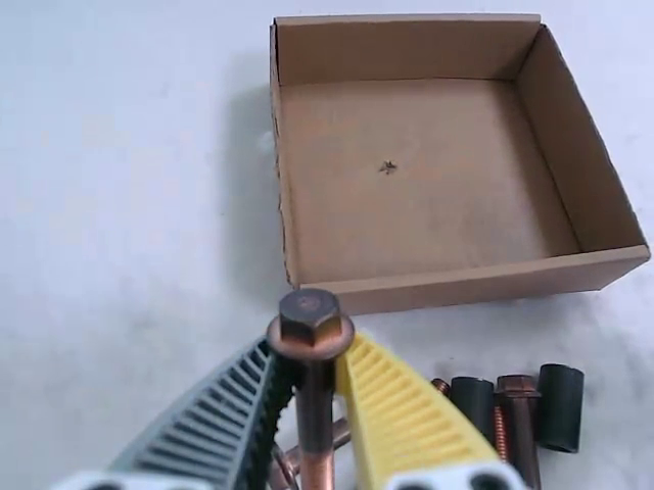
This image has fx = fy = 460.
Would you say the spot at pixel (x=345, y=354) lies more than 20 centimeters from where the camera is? no
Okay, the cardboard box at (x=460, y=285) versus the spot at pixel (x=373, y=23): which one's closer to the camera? The cardboard box at (x=460, y=285).
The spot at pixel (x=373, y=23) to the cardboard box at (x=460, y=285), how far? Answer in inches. It's about 6.0 inches.
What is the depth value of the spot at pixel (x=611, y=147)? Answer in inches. Its depth is about 11.3 inches.
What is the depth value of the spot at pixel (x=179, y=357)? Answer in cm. 20.7 centimeters, roughly.
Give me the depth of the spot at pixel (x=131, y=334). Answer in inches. Roughly 8.2 inches from the viewpoint.
